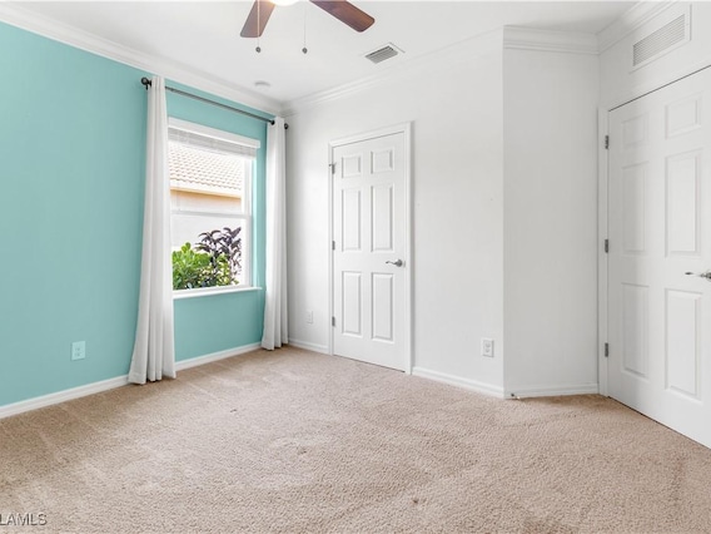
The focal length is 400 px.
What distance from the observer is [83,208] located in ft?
9.67

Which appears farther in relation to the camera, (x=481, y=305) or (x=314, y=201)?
(x=314, y=201)

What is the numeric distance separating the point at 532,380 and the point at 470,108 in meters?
2.11

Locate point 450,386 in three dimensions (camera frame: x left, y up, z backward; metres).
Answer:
(-0.75, -0.95, -3.14)

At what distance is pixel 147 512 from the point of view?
165 cm

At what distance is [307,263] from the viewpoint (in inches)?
168

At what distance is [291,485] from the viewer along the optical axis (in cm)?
183

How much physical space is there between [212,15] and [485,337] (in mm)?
2977

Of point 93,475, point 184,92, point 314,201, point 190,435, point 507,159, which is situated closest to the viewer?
point 93,475

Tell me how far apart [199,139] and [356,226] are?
1.65 m

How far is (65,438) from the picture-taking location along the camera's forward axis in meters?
2.30

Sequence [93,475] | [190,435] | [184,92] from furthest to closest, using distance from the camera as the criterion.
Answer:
1. [184,92]
2. [190,435]
3. [93,475]

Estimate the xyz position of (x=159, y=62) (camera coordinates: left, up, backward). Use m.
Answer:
(1.63, 1.71, -3.33)

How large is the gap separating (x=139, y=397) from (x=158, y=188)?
5.33 feet

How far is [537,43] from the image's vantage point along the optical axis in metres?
2.84

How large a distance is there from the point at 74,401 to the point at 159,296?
0.92m

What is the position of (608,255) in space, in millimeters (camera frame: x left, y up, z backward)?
(-1838, 87, -2853)

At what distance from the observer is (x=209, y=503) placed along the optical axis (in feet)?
5.61

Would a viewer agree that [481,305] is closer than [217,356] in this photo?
Yes

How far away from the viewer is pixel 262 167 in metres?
4.26

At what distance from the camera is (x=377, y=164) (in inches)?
144

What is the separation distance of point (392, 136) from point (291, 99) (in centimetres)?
137

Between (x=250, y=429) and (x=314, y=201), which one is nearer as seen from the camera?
(x=250, y=429)
